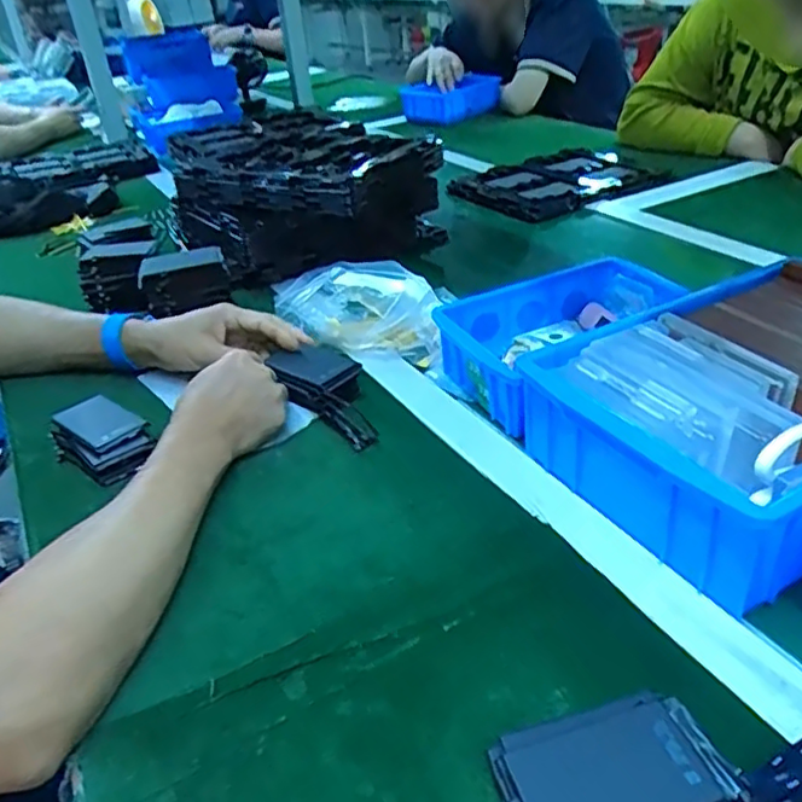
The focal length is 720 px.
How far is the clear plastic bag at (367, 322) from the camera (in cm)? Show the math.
Opposite edges: (274, 296), (439, 332)
Real span: about 16.3 cm
Span in the image = sqrt((439 - 274)^2 + (332 - 296)^2) = 169 px
Depth = focal length * real span / span in the image = 720 * 16.3 / 169 = 69.4 cm
